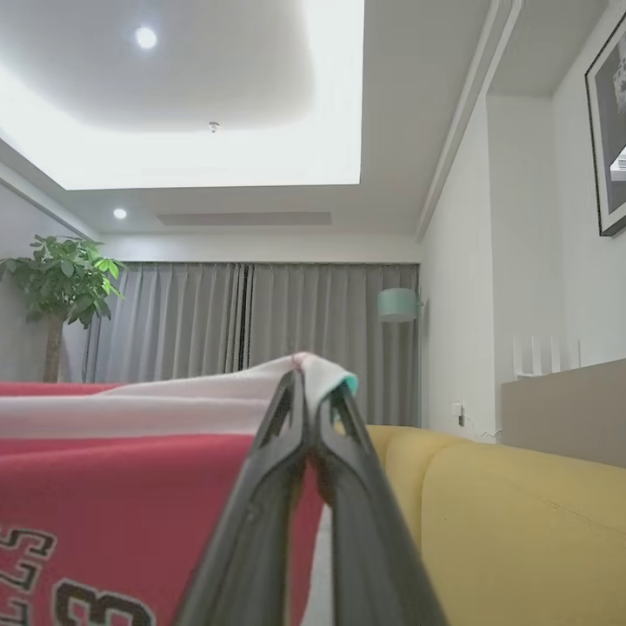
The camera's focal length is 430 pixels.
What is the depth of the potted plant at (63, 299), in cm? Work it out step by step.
True size ≈ 73.6 cm
Edge pixels: (27, 316), (118, 275)
Size in pixels = √((118 - 27)² + (316 - 275)²) = 100 px
Depth = focal length × true size / size in pixels = 430 × 73.6 / 100 = 316.5 cm
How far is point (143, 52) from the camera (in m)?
2.032
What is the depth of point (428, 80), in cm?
209.0
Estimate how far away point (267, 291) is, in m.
3.898
